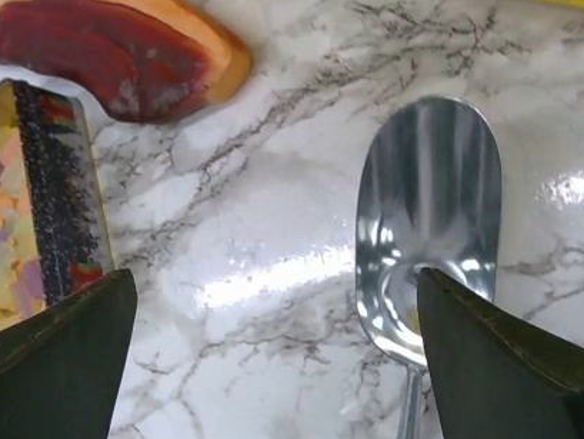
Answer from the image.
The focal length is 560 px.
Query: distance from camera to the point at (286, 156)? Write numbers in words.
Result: Twelve inches.
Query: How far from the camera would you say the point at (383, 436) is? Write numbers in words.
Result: Eleven inches.
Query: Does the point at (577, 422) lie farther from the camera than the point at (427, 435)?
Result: No.
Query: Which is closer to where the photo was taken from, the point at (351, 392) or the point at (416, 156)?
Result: The point at (416, 156).
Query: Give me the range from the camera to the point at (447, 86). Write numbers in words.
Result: Eleven inches.
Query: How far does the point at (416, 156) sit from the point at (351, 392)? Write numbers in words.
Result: Five inches.
